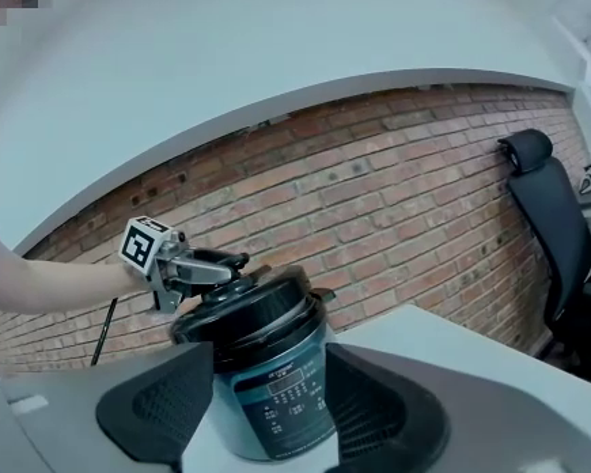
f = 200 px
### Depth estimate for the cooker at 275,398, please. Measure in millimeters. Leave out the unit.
187

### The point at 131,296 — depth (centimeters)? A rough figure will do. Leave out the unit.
55

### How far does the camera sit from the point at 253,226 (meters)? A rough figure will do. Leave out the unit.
0.60

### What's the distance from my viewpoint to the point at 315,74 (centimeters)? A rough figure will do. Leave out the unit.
50

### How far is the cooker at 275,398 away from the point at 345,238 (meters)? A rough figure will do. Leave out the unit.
0.48

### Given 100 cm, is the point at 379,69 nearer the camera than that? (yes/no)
Yes.

